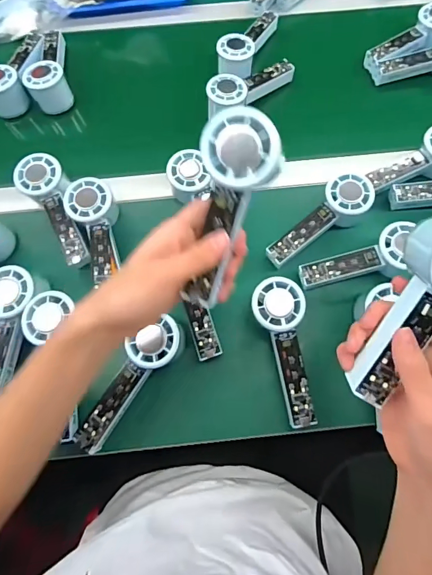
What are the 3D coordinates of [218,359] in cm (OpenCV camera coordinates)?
(0.4, 7.7, 50.8)

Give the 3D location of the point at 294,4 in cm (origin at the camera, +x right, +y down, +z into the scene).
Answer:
(13.8, -49.9, 61.7)

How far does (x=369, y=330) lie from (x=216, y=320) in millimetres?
217

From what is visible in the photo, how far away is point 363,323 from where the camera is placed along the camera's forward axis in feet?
1.072

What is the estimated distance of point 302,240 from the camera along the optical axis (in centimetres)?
48.6

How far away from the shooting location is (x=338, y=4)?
64.1 centimetres

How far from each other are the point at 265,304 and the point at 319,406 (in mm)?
137

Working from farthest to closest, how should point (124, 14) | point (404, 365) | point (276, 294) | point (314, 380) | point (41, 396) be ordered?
point (124, 14) > point (314, 380) > point (276, 294) > point (41, 396) > point (404, 365)

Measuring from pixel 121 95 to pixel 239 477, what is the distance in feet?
2.556

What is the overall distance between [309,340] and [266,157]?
0.923 ft

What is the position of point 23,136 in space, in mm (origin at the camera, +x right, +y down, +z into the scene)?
(-329, -263, 655)

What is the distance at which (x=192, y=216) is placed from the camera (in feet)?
1.049

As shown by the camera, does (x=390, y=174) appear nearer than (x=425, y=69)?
Yes

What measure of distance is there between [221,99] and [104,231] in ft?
0.795

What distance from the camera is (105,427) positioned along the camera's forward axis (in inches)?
17.81

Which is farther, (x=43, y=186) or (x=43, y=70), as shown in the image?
(x=43, y=70)

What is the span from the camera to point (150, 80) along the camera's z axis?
88.2 cm

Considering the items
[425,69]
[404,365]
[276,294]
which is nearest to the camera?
[404,365]

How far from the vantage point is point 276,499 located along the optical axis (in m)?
0.484

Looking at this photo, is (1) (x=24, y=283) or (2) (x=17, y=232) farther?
(2) (x=17, y=232)

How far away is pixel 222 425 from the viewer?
50.3cm

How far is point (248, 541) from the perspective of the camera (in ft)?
1.310

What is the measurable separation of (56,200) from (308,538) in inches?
18.33
